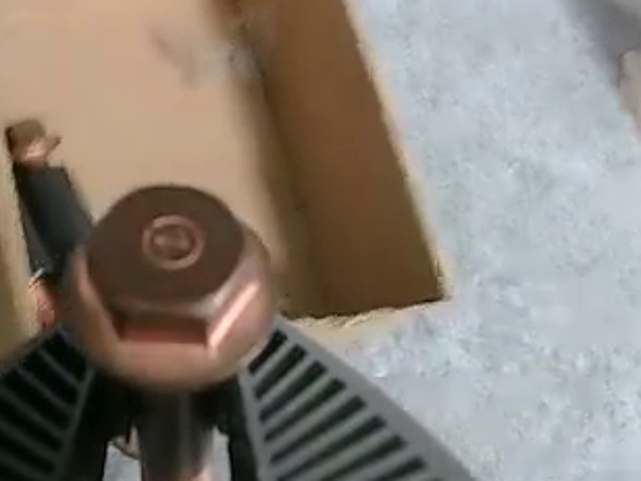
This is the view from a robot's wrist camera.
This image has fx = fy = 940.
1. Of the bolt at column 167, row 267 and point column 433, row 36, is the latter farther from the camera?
Yes
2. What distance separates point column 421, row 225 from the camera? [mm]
Approximately 319 millimetres
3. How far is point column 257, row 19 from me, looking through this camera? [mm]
Approximately 369 millimetres
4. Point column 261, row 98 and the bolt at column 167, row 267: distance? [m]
Approximately 0.279 metres
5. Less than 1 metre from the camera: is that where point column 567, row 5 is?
Yes
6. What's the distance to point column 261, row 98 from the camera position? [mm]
Approximately 367 millimetres
